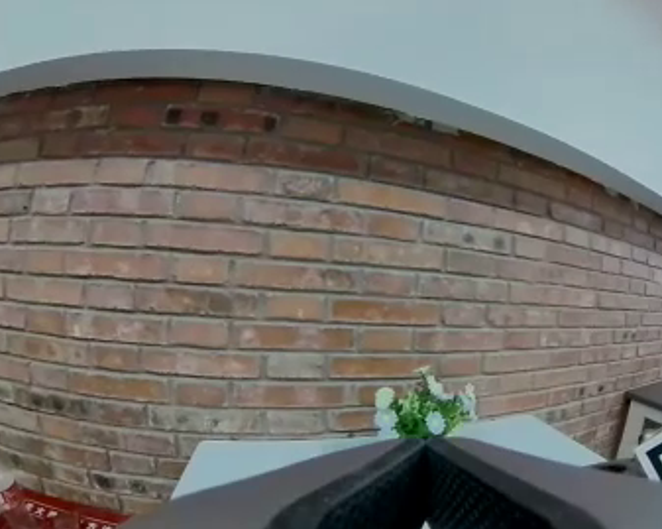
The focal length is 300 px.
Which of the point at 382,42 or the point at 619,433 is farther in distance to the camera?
the point at 619,433

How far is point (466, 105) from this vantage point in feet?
1.522

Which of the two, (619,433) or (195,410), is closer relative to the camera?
(195,410)

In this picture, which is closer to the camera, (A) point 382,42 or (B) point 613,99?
(A) point 382,42

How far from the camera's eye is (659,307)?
2.183 feet

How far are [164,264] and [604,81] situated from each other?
3.581ft

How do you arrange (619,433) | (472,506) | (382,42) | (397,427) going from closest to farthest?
(472,506) < (397,427) < (382,42) < (619,433)

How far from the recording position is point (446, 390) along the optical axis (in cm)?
58.9

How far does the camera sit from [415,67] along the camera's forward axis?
45.0cm

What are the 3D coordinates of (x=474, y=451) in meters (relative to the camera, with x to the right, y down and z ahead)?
(0.046, 0.064, 0.080)

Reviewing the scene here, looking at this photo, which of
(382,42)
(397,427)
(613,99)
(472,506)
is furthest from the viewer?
(613,99)

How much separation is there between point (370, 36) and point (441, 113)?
0.625ft

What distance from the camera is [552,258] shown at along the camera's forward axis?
0.620 meters

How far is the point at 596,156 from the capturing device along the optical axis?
0.485m

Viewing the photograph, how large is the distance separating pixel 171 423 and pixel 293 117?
0.642m

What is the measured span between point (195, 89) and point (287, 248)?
371mm

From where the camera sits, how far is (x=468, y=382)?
593 millimetres

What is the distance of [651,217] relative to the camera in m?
0.665

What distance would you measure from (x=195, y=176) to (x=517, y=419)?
2.960ft

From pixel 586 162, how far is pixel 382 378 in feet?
2.278

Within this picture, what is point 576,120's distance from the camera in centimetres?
48.1

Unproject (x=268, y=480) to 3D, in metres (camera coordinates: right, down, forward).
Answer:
(-0.022, 0.063, 0.077)

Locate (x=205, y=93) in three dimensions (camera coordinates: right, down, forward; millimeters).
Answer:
(-259, -333, 557)
